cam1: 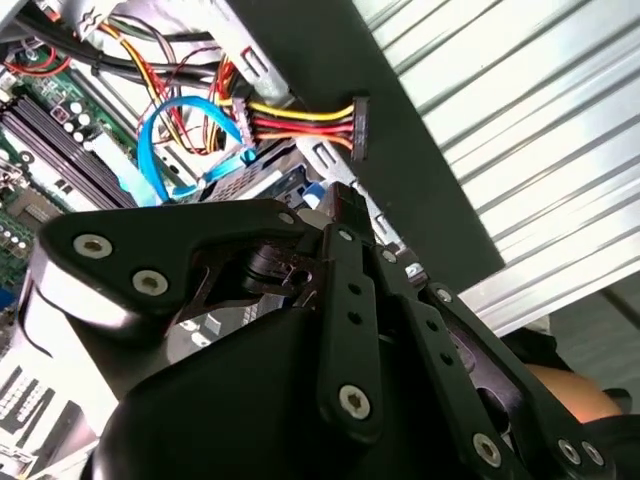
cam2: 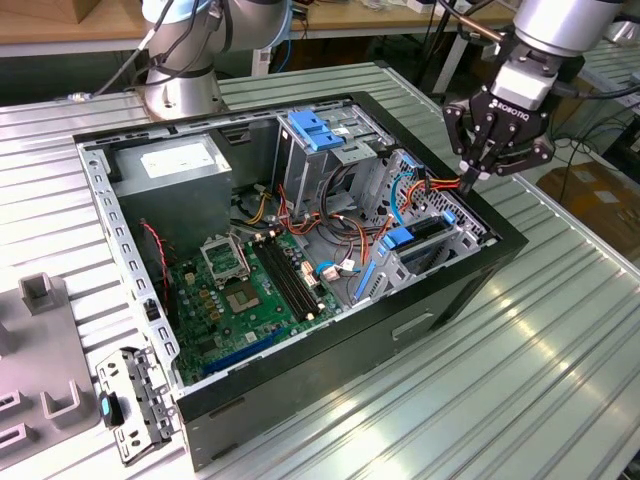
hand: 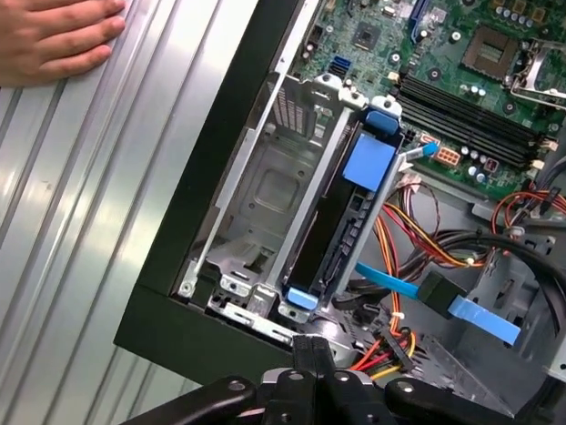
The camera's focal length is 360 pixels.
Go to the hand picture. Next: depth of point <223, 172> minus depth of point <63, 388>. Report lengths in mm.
-185

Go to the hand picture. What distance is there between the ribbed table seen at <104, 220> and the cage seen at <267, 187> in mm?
170

